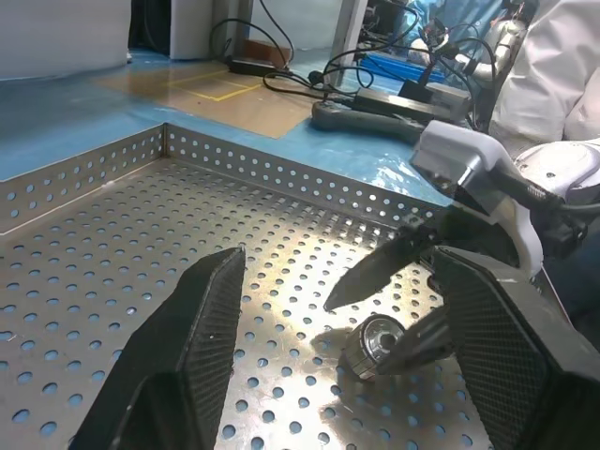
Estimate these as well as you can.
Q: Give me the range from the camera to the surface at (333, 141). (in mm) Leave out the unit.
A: 580
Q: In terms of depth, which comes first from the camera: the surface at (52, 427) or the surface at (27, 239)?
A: surface at (52, 427)
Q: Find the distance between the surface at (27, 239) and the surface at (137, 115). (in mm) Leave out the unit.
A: 307
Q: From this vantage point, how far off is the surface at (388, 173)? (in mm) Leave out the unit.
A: 508
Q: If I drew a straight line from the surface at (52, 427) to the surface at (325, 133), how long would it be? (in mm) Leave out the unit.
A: 527
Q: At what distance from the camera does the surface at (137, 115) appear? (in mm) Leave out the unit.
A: 520
